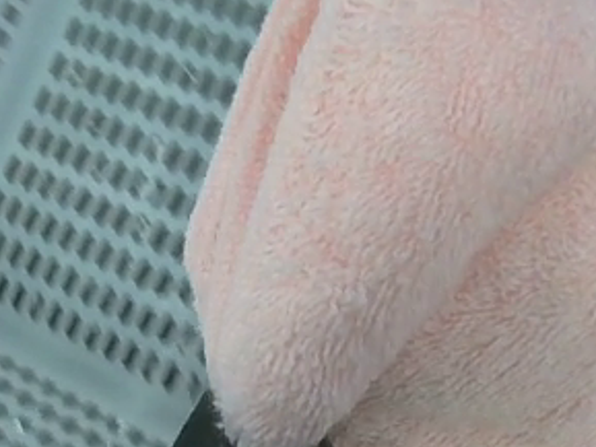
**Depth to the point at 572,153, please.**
0.137 meters

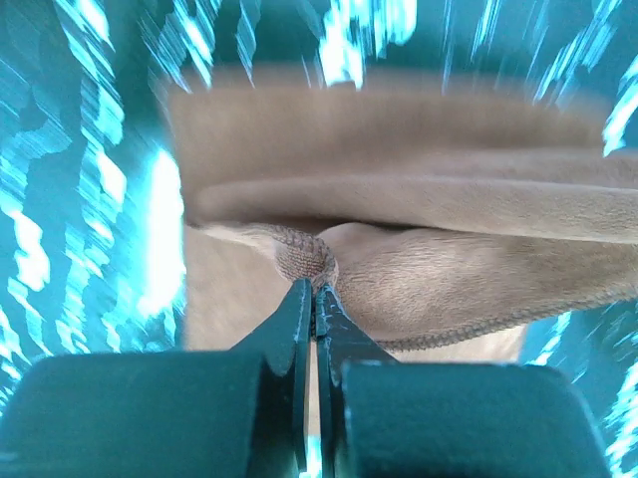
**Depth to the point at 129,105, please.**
0.260 meters

